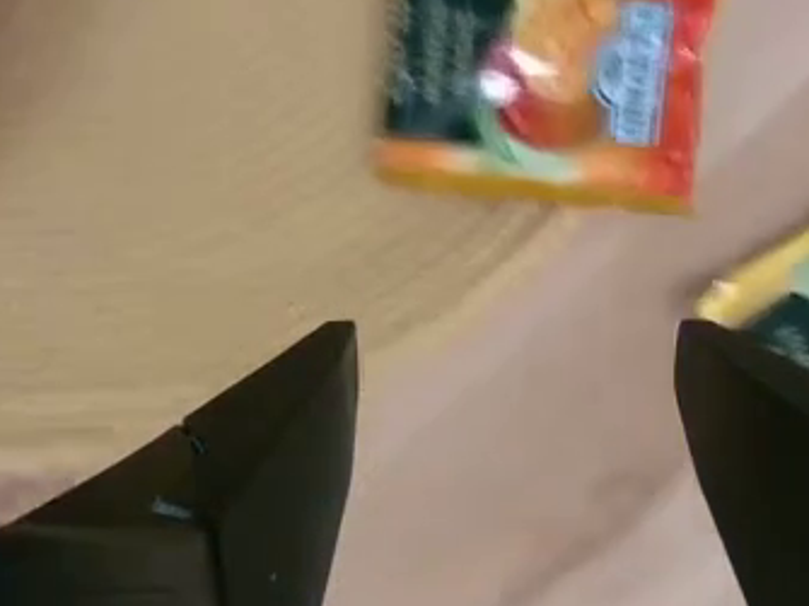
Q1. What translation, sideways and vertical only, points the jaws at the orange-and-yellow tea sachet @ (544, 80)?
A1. Right 1.0 centimeters; up 2.3 centimeters

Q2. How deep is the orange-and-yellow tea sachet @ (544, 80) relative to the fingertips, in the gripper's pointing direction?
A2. Approximately 9.1 centimeters

